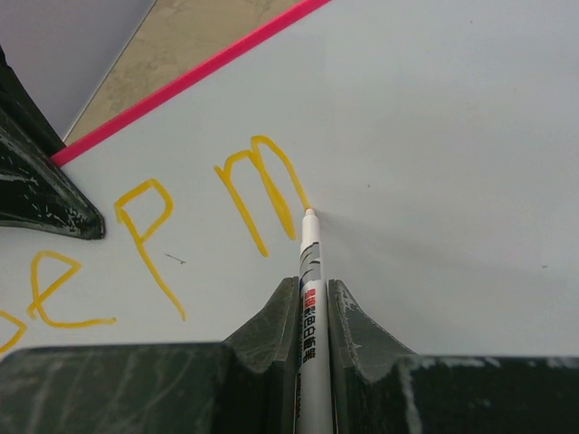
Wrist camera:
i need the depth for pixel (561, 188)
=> 167 mm
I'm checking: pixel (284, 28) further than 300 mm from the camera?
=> no
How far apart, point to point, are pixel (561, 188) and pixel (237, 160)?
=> 146 mm
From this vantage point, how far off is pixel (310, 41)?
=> 155 mm
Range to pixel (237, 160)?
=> 177 mm
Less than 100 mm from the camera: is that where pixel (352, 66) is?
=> no
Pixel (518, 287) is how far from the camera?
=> 188 mm
